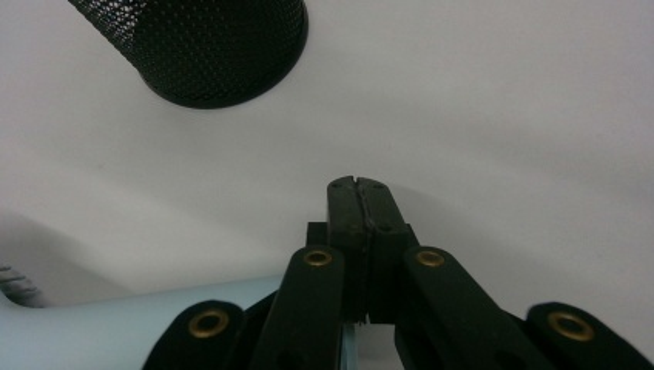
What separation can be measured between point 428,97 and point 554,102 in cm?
4.9

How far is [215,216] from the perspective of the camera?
129mm

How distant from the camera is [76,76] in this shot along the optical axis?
0.16 m

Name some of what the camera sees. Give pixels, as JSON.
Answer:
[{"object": "handle", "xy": [93, 330]}]

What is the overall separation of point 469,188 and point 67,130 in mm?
173

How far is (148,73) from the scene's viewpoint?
13.2cm

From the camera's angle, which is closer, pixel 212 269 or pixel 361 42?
pixel 212 269

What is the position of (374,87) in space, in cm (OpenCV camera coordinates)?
(2.0, -4.1, 14.2)

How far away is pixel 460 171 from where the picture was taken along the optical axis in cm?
12.6

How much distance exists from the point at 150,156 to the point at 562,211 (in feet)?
0.53

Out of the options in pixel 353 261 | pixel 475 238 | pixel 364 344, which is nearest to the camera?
pixel 353 261

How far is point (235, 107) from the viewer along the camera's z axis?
0.476ft

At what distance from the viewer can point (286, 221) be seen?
0.412 ft

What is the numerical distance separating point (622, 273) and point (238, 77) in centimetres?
15.3

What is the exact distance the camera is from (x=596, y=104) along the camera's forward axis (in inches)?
5.12

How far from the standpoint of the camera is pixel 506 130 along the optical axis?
0.426 ft

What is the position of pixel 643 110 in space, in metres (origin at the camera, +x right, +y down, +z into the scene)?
(0.121, -0.028, 0.127)

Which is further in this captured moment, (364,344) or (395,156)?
(395,156)
